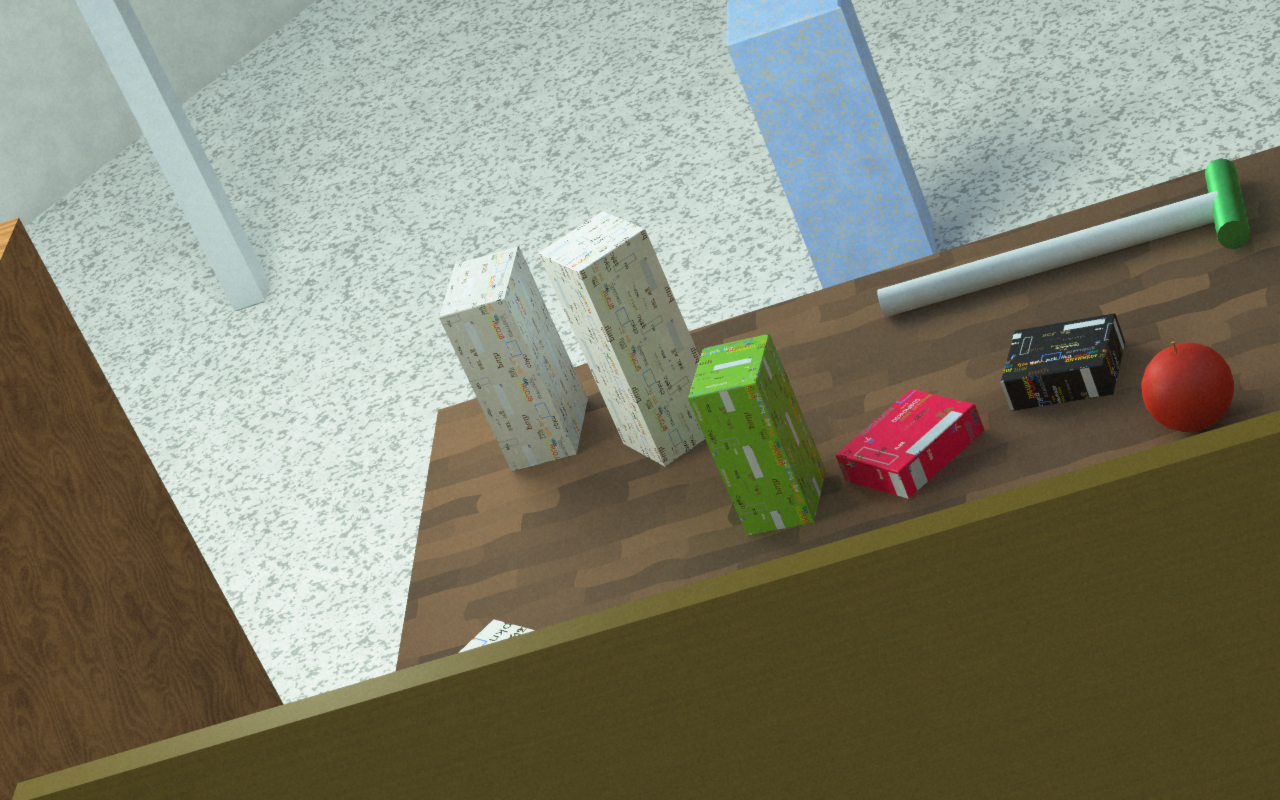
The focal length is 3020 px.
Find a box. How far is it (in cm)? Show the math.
Position in the image: (757, 435)
Endpoints: (720, 345), (794, 526)
Span in pixels = √((794 − 720)² + (526 − 345)²) = 196 px
True span ≈ 15.4 cm
Depth = focal length × true span / span in pixels = 3020 × 15.4 / 196 = 237.3 cm
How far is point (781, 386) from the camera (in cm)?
237.3
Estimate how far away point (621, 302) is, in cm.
246.9
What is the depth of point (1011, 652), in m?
1.649
